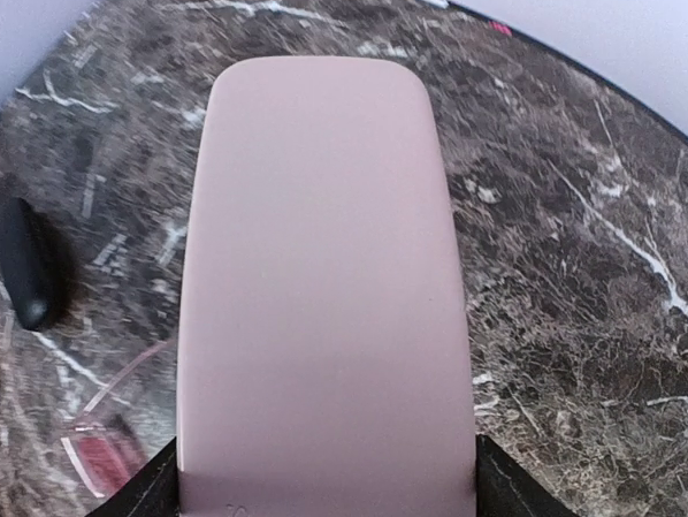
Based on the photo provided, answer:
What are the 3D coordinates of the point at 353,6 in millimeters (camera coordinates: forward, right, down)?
(349, 12, -258)

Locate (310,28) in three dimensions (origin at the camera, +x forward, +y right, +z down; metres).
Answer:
(0.346, -0.032, -0.229)

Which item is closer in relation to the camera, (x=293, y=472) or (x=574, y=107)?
(x=293, y=472)

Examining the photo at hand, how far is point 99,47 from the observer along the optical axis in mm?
407

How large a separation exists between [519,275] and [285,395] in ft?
0.706

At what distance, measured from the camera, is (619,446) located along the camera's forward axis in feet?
0.670

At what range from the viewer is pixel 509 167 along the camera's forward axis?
0.899ft

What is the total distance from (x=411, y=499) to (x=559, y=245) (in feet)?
0.762

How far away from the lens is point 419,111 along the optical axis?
10.8 centimetres

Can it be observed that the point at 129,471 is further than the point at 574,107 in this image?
No

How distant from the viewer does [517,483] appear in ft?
0.222

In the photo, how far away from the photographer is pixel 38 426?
0.869 feet

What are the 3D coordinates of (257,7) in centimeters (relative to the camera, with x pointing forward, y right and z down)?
(37.0, -9.4, -27.9)

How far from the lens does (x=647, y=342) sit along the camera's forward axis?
0.221 m

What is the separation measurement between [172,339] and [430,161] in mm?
243

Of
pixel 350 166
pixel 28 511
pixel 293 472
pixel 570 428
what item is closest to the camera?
pixel 293 472

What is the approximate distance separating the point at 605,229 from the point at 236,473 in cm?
28.7

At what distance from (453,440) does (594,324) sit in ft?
0.697

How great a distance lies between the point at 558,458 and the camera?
0.210 metres

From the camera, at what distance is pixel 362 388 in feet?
0.271

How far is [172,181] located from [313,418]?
0.958ft

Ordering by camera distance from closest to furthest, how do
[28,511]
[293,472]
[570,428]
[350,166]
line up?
1. [293,472]
2. [350,166]
3. [570,428]
4. [28,511]

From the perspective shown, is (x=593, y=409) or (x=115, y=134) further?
(x=115, y=134)
